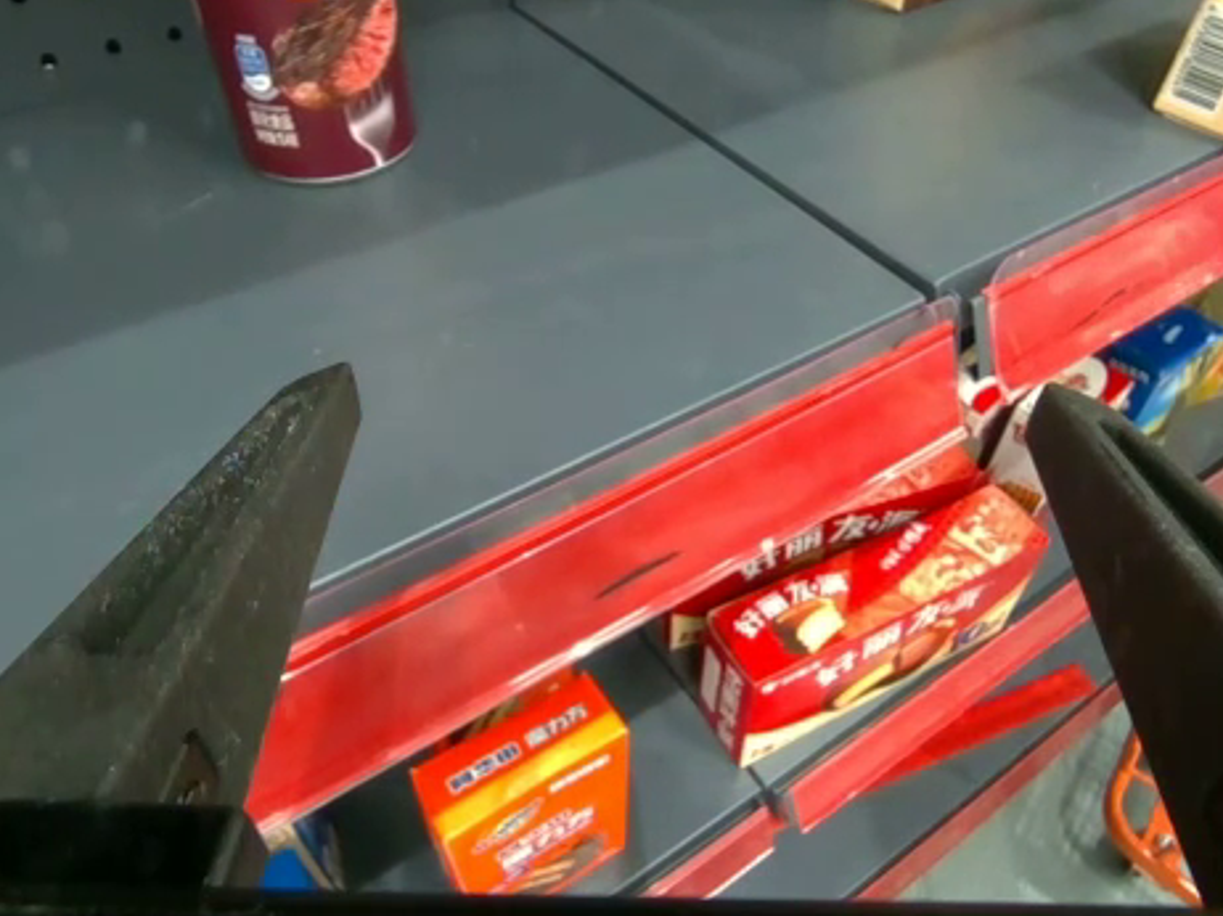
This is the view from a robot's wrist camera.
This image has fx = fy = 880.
Input: Which border of the frame, left or right, lies nearest the red box near [832, 636]?
Output: right
Input: With columns numbered from the left edge, is the column shift that would bring the red box near [832, 636] to the centre positive or negative?
Output: negative
